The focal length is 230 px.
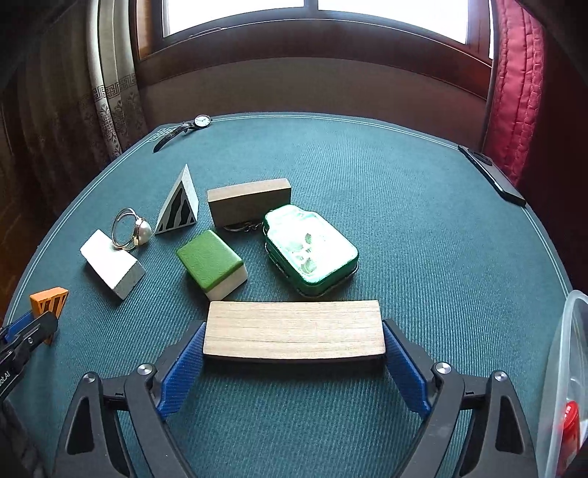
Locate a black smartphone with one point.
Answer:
(493,175)

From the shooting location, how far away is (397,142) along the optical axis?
0.939 feet

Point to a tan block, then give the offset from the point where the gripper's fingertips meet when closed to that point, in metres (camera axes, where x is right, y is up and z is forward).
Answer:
(250, 202), offset (-0.033, 0.076, 0.025)

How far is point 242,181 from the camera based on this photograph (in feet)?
0.69

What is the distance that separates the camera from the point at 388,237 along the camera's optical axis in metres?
0.16

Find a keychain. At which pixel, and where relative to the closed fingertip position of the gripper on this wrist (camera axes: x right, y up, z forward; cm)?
(312, 250), offset (0.9, 4.1, 0.1)

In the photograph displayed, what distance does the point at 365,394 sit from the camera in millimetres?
97

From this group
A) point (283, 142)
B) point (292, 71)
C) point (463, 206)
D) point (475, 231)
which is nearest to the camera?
point (475, 231)

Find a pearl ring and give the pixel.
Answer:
[132, 230]

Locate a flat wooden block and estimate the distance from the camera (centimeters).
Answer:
[294, 329], 10.5 centimeters

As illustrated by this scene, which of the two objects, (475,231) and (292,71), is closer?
(475,231)

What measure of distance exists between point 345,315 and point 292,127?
1.006 ft

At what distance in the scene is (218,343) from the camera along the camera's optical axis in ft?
0.33

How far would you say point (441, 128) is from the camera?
426 millimetres

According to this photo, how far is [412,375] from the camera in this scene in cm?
6.9

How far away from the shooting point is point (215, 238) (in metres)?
0.14

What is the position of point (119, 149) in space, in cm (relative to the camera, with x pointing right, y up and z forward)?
(-57.8, 36.1, 51.2)

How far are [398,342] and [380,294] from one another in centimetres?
4.7

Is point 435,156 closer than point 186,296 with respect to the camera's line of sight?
No

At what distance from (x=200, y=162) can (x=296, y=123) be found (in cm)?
17.2

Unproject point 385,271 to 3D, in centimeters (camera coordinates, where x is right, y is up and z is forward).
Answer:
(6.1, -0.8, 14.5)

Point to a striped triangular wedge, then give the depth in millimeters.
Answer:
(180, 204), 156 millimeters

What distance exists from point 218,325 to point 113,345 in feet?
0.29
